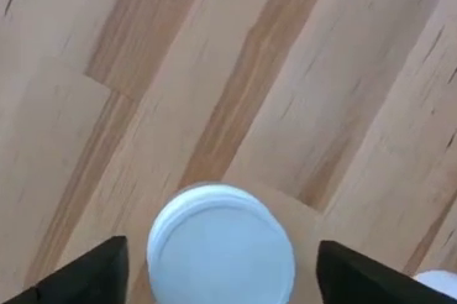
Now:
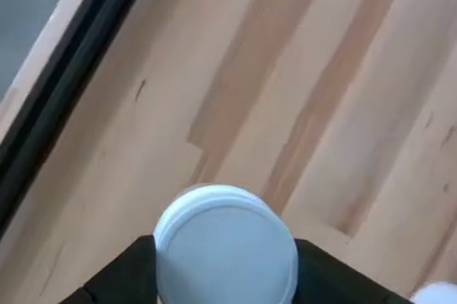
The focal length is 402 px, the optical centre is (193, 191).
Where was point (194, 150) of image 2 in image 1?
[98, 86]
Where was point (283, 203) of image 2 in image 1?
[226, 164]
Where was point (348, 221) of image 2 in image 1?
[317, 190]
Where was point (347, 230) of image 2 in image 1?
[314, 202]
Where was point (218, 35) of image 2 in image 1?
out of view
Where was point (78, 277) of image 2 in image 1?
out of view
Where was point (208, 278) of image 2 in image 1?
moved
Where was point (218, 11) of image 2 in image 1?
out of view
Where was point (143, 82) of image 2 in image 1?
out of view
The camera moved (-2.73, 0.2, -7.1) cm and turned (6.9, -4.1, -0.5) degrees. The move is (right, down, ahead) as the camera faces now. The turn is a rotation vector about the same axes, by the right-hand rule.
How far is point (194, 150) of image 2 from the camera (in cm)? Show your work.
Same point in image 1: (98, 86)
Lens distortion: small
Without the rotation = (98, 86) rotated by (-6.9, 4.1, 0.5) degrees = (130, 137)
Parallax in x = 130 - 194 = -64 px
Pixels from centre = 130 - 193 = -63 px
Depth = (focal length · move right - pixels from centre · move ahead) / parallax = (402 · (-2.73) - (-63) · (-7.1)) / (-64) = (-1097.46 - 447.3) / (-64) = -1544.76 / (-64) = 24.1 cm
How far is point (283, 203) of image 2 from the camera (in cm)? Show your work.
Same point in image 1: (226, 164)
Lens distortion: small
Without the rotation = (226, 164) rotated by (-6.9, 4.1, 0.5) degrees = (255, 213)
Parallax in x = 255 - 283 = -28 px
Pixels from centre = 255 - 193 = 62 px
Depth = (focal length · move right - pixels from centre · move ahead) / parallax = (402 · (-2.73) - 62 · (-7.1)) / (-28) = (-1097.46 - (-440.2)) / (-28) = -657.26 / (-28) = 23.5 cm
